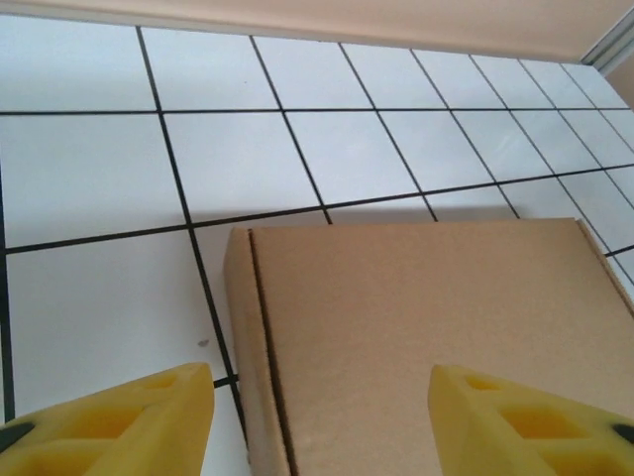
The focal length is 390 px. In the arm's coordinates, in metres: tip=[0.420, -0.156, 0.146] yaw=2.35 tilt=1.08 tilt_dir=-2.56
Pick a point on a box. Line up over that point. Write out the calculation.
Box: pixel (416, 337)
Where the gripper would land: (228, 442)
Error right in the image ≈ 0.086 m
Error up in the image ≈ 0.049 m
Image right, in the arm's axes = (cos(yaw), sin(yaw)) = (cos(2.35), sin(2.35)) = (-0.703, 0.711)
Image up, in the arm's axes = (-sin(yaw), cos(yaw)) = (-0.711, -0.703)
Move = error right * image right + error up * image up = 0.086 * (-0.703, 0.711) + 0.049 * (-0.711, -0.703) = (-0.095, 0.027) m
New position = tip + move = (0.420, -0.156) + (-0.095, 0.027) = (0.325, -0.129) m
Length of the move = sqrt((-0.095)^2 + 0.027^2) = 0.099 m
Lined up already (within 0.02 m)? 0.099 >= 0.02, so no
